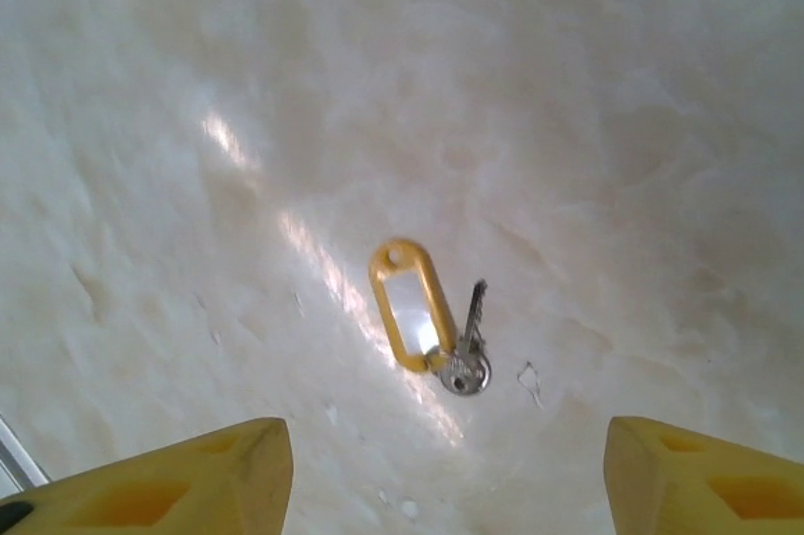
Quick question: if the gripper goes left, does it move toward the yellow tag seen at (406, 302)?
yes
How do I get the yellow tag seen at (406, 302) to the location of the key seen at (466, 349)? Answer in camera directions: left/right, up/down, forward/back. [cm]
2.1 cm right, 1.7 cm down and 0.3 cm back
